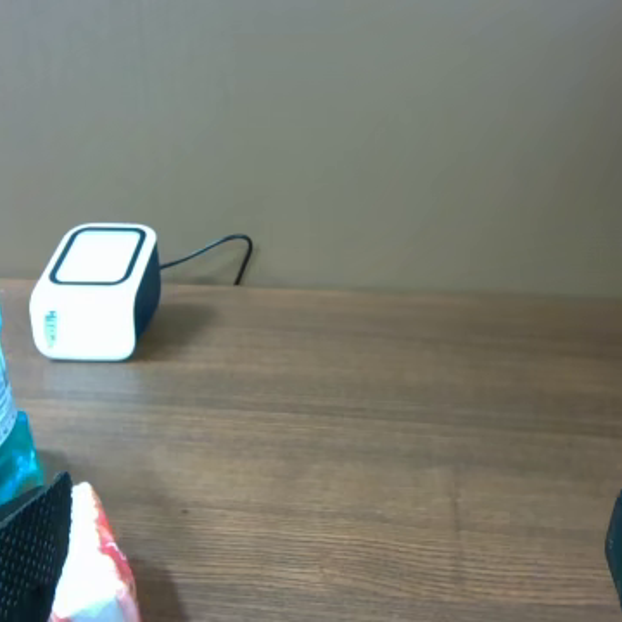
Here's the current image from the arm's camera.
Query: Laying a cloth over one half of the frame, left or right, which half leaves the white barcode scanner uncovered?
Result: Right.
Query: If the robot turns its camera a little to the right, does the white barcode scanner move toward the middle of the view?
Result: No.
